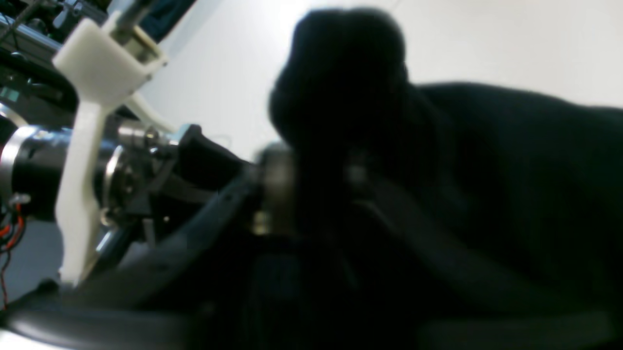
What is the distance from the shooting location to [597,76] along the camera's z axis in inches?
4.91

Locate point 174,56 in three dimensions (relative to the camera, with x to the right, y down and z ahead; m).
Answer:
(-0.232, -0.200, 0.446)

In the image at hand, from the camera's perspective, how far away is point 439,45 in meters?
0.176

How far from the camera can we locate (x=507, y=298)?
4.9 centimetres

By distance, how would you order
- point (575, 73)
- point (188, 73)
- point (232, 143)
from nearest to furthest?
point (575, 73) < point (232, 143) < point (188, 73)

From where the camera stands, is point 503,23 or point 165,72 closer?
point 503,23

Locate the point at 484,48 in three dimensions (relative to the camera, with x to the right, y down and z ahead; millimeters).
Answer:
(103, -76, 159)

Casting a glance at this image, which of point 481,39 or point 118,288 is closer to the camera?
point 118,288

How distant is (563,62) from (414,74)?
2.99 inches

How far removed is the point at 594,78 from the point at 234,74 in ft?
0.996

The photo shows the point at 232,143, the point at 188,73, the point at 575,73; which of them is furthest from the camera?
the point at 188,73

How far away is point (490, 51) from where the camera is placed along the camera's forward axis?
0.512 feet

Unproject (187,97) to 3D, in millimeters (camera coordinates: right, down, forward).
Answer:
(-174, -108, 370)

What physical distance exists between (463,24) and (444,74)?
0.036 m

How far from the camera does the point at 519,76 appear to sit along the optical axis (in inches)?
5.66

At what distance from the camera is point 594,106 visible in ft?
0.391

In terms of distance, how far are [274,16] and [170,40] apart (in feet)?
0.943

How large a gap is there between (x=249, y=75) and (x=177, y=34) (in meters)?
0.275

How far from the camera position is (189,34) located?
17.06 inches

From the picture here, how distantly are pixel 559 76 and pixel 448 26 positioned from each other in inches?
2.91

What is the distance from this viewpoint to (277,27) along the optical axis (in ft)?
0.955

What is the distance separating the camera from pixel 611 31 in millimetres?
126

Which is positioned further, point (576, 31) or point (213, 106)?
point (213, 106)
